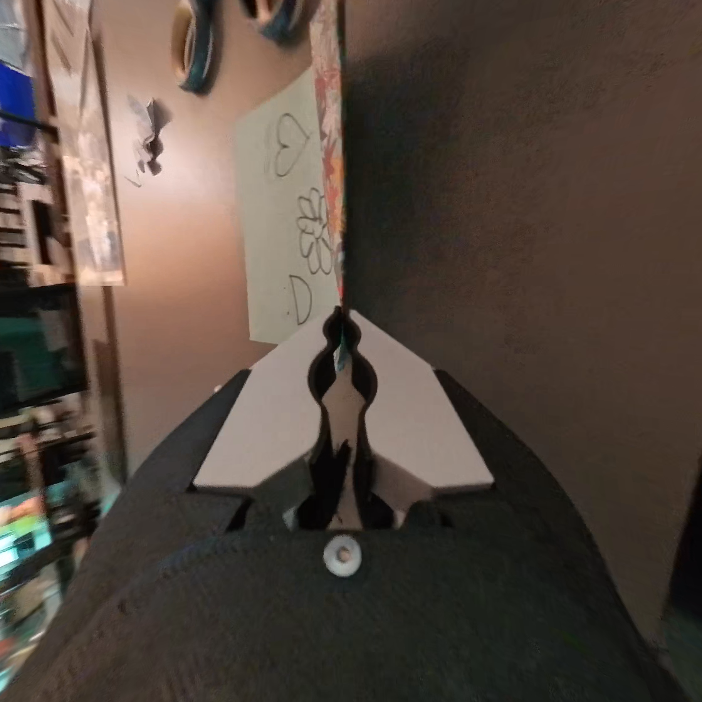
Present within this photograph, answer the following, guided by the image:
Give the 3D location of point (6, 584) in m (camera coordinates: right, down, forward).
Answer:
(-3.217, 2.183, 2.921)

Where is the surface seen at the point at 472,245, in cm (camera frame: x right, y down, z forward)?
(5.1, -4.4, 12.9)

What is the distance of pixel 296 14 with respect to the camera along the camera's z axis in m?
0.166

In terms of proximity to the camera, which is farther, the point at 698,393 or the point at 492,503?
the point at 698,393

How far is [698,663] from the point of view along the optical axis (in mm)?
105

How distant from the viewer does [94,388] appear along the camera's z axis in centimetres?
55.9

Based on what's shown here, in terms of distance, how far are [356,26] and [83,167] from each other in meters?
0.490

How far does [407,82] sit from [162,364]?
349 mm

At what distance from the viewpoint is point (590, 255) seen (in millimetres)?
105

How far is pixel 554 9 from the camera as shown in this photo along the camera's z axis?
3.95 inches

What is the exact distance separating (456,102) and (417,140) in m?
0.019

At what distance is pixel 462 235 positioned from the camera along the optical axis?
13.0 centimetres

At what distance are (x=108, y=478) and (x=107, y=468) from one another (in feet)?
0.066

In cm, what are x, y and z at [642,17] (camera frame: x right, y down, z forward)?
(8.5, -9.7, 8.9)

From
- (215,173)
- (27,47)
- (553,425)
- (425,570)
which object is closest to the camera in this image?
(425,570)

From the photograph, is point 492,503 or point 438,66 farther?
point 438,66

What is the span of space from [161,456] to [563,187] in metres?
0.146

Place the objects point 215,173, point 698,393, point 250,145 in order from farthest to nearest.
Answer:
point 215,173 → point 250,145 → point 698,393

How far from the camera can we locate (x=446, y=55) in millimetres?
123

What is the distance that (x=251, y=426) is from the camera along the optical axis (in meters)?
0.077

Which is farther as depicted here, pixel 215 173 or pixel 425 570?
pixel 215 173

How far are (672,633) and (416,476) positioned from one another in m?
0.125

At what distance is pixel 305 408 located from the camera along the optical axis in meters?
0.082
